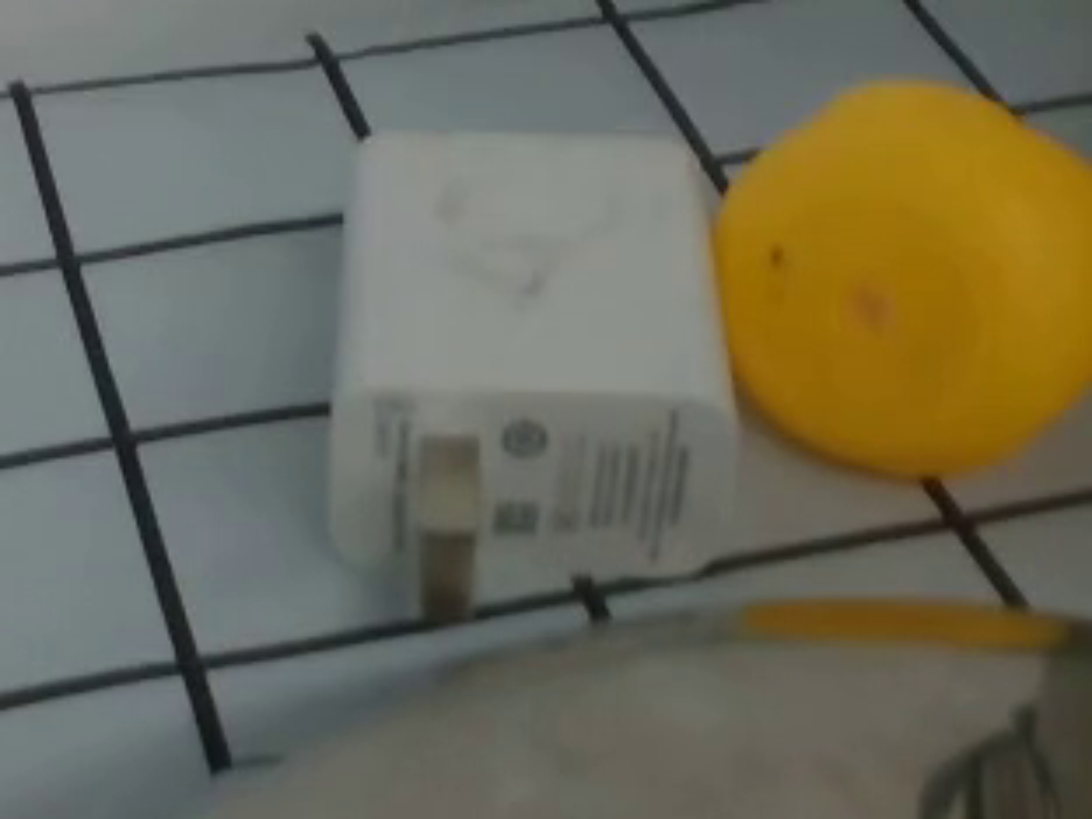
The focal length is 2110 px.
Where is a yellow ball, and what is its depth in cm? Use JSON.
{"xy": [925, 271], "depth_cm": 29.4}
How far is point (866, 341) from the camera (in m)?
0.301
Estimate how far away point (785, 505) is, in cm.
31.6
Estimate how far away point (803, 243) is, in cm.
30.3
